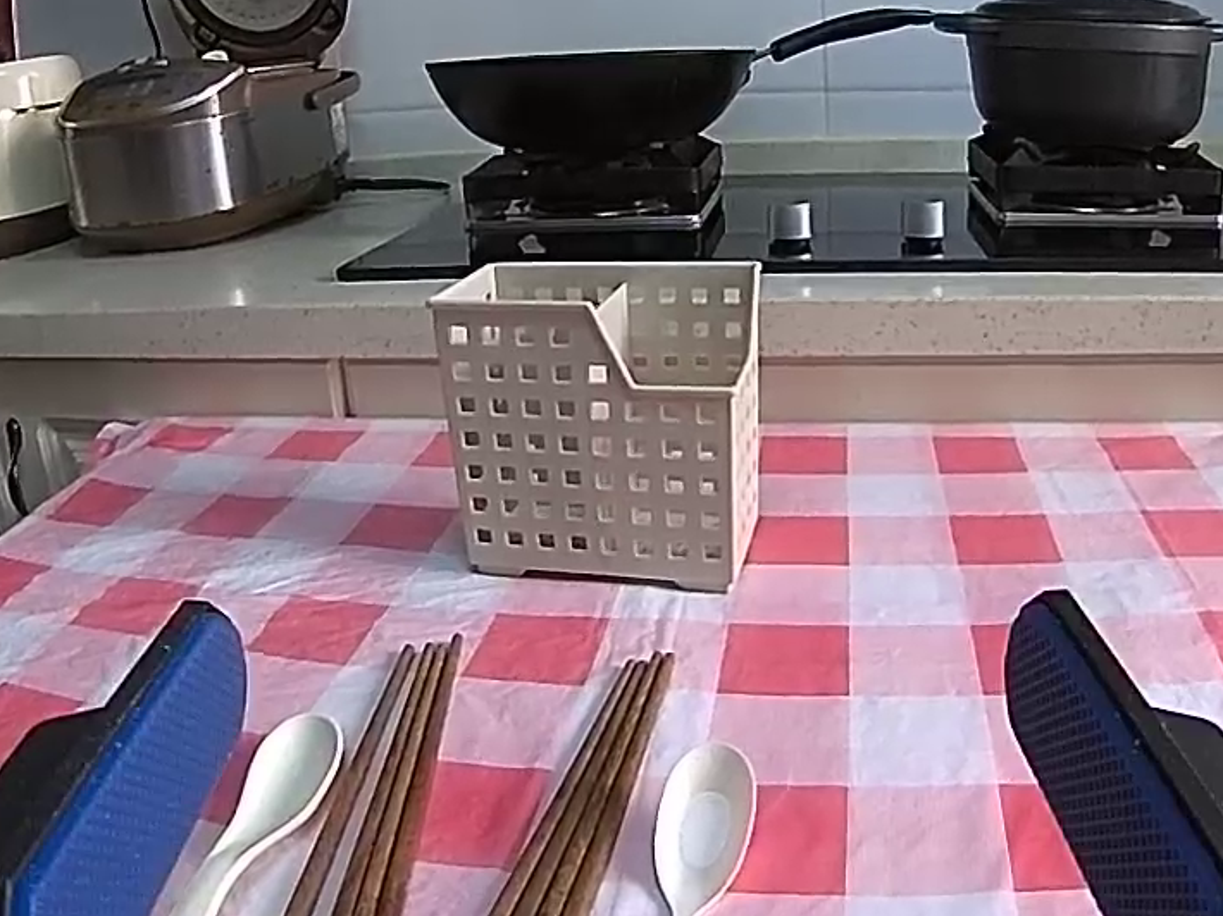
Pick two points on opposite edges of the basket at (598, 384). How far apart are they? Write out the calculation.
Real size ≈ 16.0 cm
Opposite edges: (594, 266), (594, 575)
Apparent size = 575 − 266 = 309 px
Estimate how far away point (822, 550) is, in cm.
54.0
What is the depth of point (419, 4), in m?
1.26
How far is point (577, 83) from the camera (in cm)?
85.8
